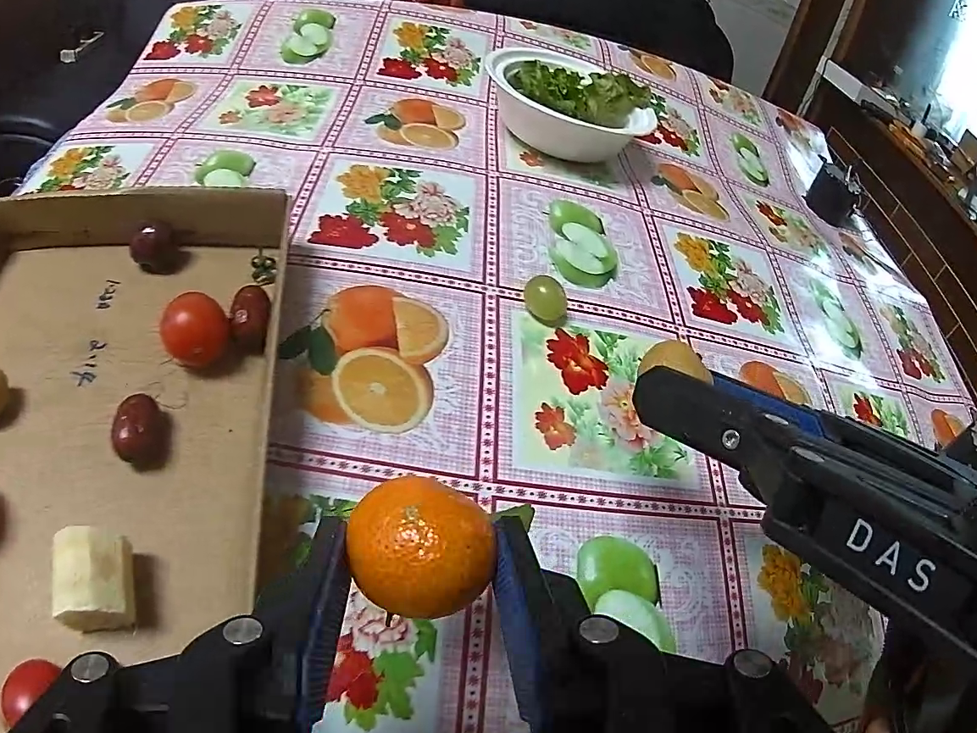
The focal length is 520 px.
- Please tell me the depth of the red tomato as seen from the camera.
A. 11.1 cm B. 37.1 cm C. 20.3 cm
- A
- How wide should I open the fingers to get around the orange mandarin?
A. 1.2 cm B. 2.0 cm C. 3.2 cm
- C
